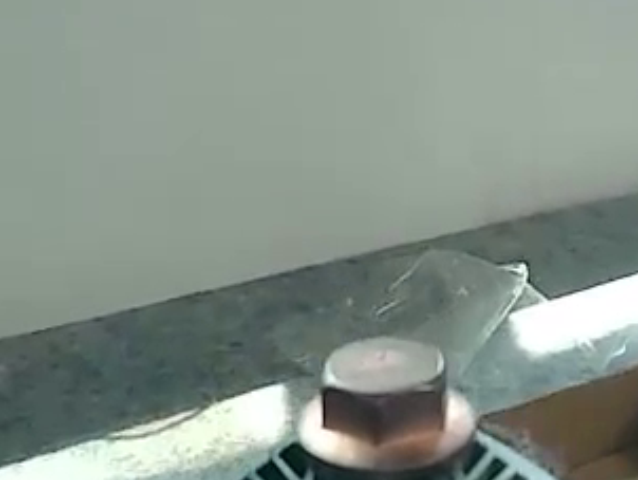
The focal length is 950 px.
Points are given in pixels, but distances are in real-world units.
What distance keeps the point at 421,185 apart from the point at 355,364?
49.3 centimetres

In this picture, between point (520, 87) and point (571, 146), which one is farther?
point (571, 146)

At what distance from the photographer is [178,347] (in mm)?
501

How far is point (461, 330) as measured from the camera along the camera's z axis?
1.645ft

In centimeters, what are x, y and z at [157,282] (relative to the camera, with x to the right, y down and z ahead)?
(-8.9, 2.4, 53.7)

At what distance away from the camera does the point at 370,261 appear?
589 millimetres

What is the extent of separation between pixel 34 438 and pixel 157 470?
6.1 cm

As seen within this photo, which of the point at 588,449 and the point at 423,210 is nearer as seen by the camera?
the point at 588,449

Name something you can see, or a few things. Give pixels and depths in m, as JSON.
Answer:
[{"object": "bolt", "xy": [383, 398], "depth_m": 0.103}]

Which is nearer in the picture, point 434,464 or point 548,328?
point 434,464

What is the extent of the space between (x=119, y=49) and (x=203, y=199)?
0.095m

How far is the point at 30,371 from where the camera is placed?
48.1cm

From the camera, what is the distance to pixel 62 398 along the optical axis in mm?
461

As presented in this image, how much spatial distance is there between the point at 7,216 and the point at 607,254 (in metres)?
0.363

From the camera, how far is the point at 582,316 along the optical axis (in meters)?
0.538

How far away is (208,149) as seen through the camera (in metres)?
0.516

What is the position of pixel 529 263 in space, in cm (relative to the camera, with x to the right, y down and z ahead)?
(13.3, 1.4, 59.5)

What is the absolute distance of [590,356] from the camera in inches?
19.73
